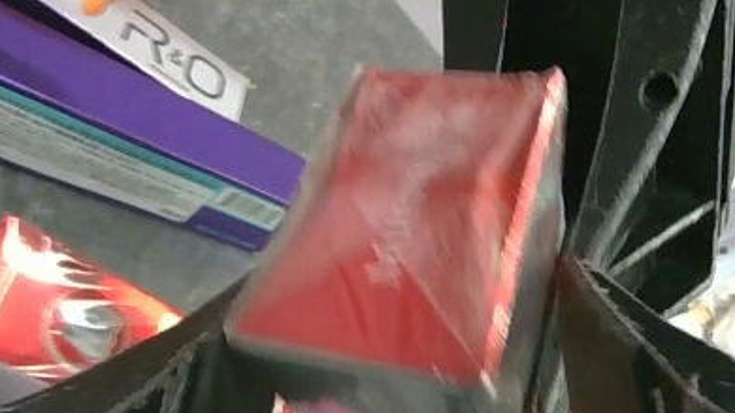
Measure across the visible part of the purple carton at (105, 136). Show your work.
True size ~ 6.4 cm
Edge pixels: (85, 191), (132, 68)
Size in pixels = sqrt((132 - 85)**2 + (191 - 68)**2) = 132 px
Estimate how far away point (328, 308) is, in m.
0.101
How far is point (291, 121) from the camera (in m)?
0.521
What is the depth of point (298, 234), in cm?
10.9
